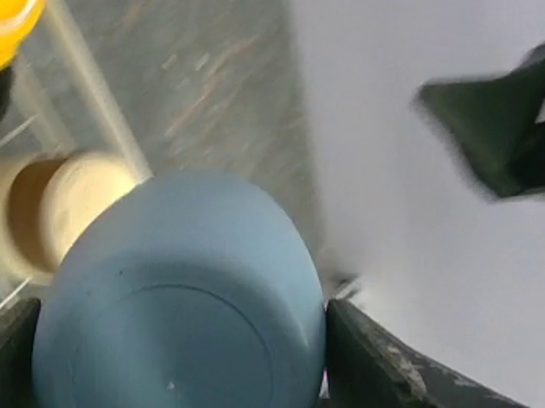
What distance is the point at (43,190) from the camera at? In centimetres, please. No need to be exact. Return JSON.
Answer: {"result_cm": 29}
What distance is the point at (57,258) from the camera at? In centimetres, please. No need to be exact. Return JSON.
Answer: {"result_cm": 29}
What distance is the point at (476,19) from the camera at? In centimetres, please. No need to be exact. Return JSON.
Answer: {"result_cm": 68}
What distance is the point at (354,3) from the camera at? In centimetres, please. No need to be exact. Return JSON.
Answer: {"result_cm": 74}
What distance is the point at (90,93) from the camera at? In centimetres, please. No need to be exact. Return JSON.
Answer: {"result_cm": 47}
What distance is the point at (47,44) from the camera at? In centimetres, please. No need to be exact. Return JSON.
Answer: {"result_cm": 44}
